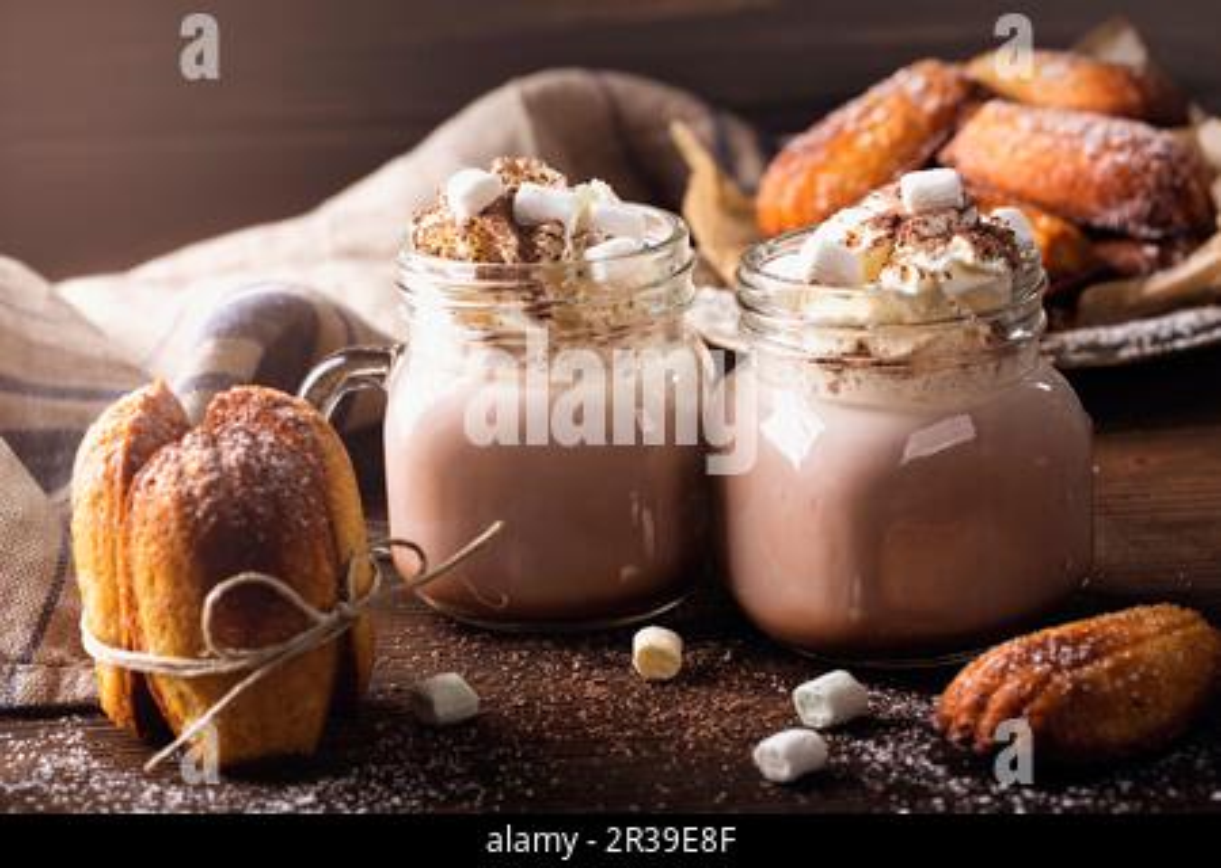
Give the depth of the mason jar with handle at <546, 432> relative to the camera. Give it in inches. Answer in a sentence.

The mason jar with handle at <546, 432> is at a depth of 30.7 inches.

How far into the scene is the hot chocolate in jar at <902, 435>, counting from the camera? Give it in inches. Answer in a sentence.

The camera is separated from the hot chocolate in jar at <902, 435> by 29.4 inches.

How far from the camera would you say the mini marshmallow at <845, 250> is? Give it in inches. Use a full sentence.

The distance from the camera to the mini marshmallow at <845, 250> comes out to 29.6 inches.

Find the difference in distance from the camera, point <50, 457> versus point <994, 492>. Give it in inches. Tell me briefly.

Relative to point <994, 492>, point <50, 457> is further back by 6.9 inches.

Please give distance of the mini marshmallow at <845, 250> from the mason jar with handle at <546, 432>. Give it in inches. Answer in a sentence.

Measured point to point, the mini marshmallow at <845, 250> and the mason jar with handle at <546, 432> are 3.5 inches apart.

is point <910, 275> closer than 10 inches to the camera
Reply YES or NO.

NO

